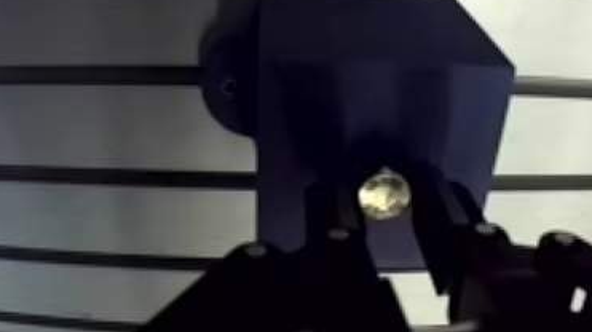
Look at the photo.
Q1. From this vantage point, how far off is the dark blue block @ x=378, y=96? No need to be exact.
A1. 17 centimeters

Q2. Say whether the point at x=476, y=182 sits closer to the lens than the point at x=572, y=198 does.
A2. yes

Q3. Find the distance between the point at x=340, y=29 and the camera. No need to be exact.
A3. 19 centimeters

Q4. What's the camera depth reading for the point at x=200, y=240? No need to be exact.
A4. 29 centimeters

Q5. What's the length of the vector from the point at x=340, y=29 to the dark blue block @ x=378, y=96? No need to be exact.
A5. 3 centimeters

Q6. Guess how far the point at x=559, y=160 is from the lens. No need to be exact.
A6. 27 centimeters

